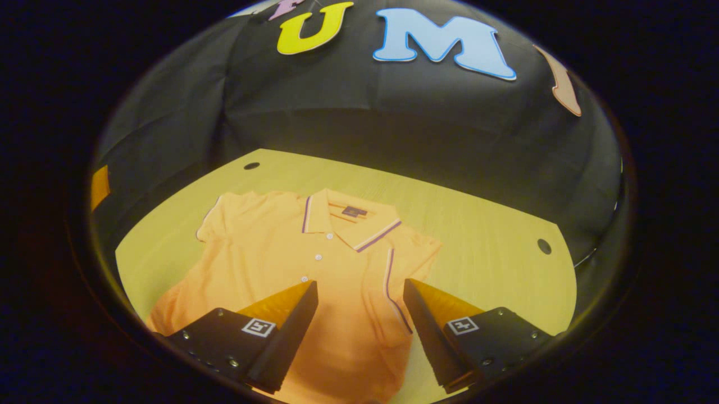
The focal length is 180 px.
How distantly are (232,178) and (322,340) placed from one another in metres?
0.491

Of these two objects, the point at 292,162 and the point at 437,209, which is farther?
the point at 292,162

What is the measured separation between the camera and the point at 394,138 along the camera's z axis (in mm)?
414

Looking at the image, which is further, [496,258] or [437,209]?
[437,209]

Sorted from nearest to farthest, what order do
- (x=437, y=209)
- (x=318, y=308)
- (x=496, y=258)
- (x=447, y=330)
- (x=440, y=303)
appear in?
(x=447, y=330) → (x=440, y=303) → (x=318, y=308) → (x=496, y=258) → (x=437, y=209)

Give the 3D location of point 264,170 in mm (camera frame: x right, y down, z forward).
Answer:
(-268, -115, 443)

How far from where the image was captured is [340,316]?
164 millimetres

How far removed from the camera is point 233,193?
34.8 cm

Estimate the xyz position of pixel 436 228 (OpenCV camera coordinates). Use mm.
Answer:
(129, 43, 286)

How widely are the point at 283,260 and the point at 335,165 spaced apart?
32.7 centimetres

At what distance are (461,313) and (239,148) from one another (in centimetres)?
89.0

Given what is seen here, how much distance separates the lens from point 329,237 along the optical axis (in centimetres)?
25.8

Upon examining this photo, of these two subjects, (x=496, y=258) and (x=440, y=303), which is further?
(x=496, y=258)

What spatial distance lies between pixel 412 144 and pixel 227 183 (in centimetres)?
49.8

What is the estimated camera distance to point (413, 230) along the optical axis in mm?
281

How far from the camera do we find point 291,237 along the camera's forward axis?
0.253 m

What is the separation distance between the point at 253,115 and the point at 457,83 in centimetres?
68.1

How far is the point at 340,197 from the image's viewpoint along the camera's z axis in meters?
0.342

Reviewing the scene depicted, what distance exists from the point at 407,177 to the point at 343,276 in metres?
0.326

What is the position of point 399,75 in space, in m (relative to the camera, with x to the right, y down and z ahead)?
(0.094, -0.360, 0.317)

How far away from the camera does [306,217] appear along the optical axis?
287 mm

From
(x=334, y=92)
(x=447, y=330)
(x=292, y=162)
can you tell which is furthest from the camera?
(x=292, y=162)

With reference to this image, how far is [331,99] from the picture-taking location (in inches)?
16.09
